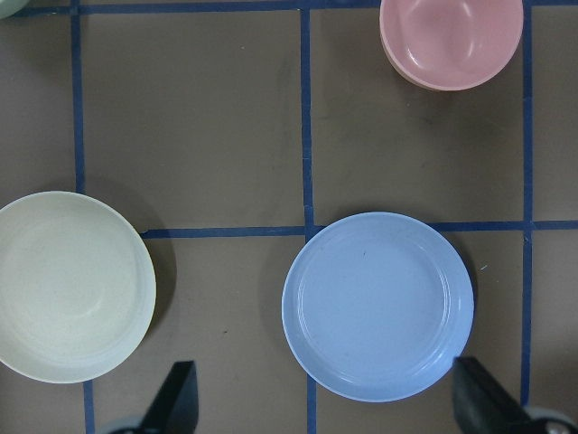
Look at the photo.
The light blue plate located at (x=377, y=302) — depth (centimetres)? 45.8 centimetres.
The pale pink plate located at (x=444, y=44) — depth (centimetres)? 44.0 centimetres.
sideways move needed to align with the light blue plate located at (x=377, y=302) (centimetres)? Right by 8.2 centimetres.
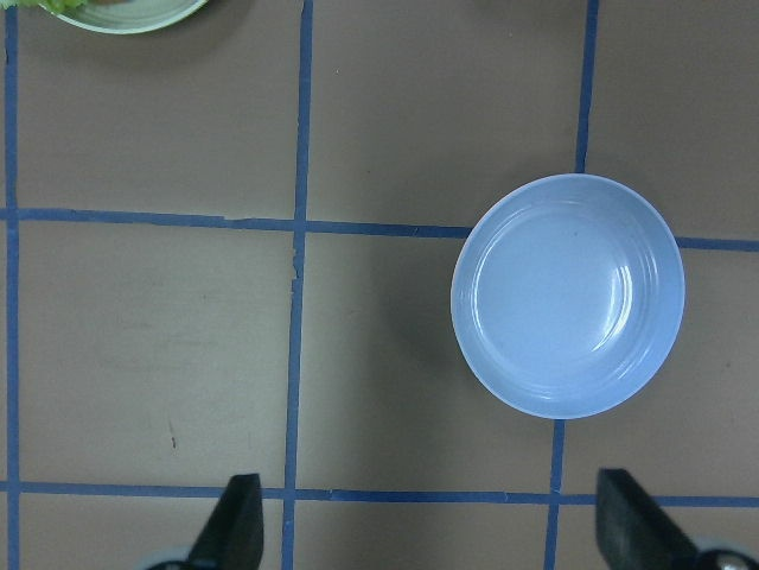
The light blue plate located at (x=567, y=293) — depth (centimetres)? 48.6 centimetres.
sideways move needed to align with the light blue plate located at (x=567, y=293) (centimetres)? Right by 14.8 centimetres.
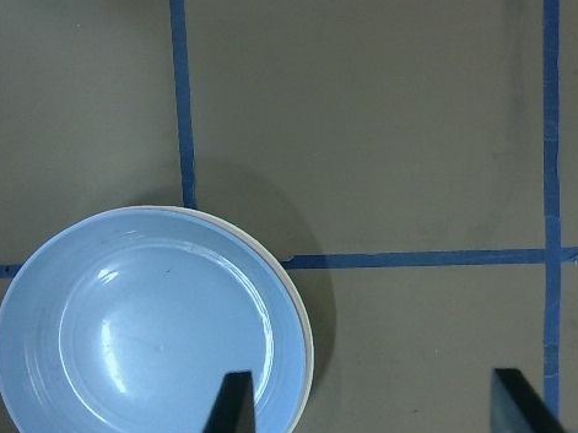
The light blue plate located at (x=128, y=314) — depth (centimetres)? 40.2 centimetres.
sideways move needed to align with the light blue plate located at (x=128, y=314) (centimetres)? Left by 15.4 centimetres.
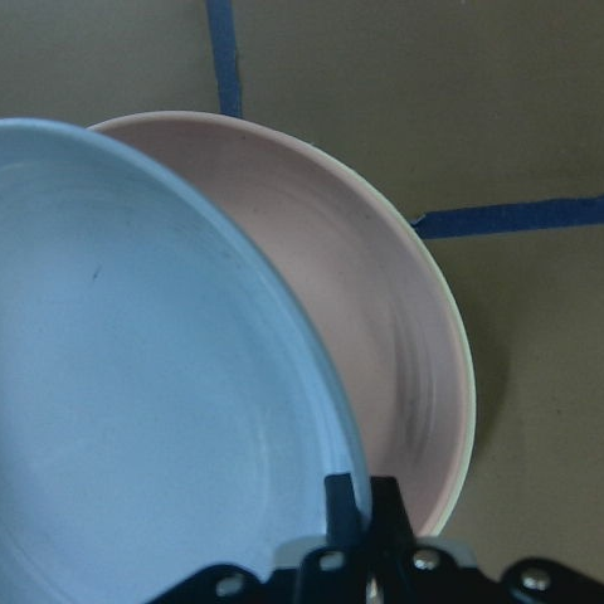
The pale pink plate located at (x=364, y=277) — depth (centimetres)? 21.4 centimetres.
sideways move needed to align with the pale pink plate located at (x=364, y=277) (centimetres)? Right by 0.5 centimetres.
